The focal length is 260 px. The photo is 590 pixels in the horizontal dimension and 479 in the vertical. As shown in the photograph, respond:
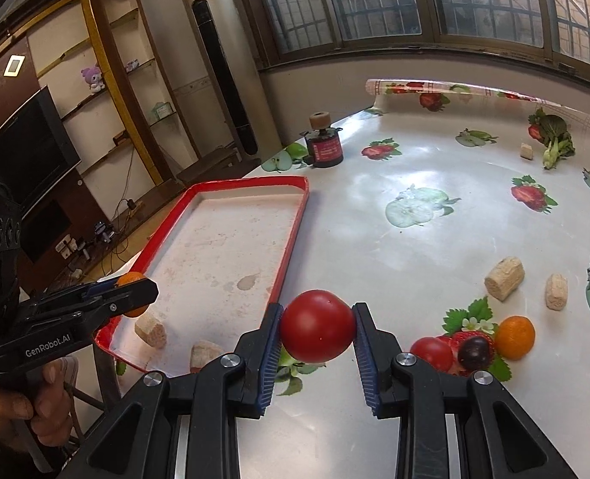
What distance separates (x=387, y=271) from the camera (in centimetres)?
24.7

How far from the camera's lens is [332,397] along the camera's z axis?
0.175m

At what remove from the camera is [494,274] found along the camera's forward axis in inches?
6.98

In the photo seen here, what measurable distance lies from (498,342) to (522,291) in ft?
0.234

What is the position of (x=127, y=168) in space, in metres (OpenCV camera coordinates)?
(-1.353, -0.563, 1.748)

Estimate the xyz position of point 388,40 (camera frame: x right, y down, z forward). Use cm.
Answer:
(51.8, -116.8, 114.5)

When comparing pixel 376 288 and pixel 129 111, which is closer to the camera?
pixel 376 288

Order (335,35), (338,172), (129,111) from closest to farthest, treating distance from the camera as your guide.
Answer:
(338,172)
(335,35)
(129,111)

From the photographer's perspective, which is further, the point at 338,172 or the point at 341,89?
the point at 341,89

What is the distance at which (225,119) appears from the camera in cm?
193.2

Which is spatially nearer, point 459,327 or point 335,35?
point 459,327

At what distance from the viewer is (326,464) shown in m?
0.135

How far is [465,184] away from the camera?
0.305 meters

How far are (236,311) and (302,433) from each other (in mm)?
138

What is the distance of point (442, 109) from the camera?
0.482 meters

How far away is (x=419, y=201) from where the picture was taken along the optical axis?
30.7 centimetres

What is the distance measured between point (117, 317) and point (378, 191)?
38.5cm

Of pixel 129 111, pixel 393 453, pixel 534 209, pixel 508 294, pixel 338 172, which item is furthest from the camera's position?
pixel 129 111

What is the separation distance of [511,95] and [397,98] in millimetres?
286

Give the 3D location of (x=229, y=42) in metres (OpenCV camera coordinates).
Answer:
(-0.499, -1.403, 1.461)

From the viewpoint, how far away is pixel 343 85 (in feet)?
4.864

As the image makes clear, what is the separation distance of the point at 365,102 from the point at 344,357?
5.361ft

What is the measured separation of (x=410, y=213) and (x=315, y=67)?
66.31 inches
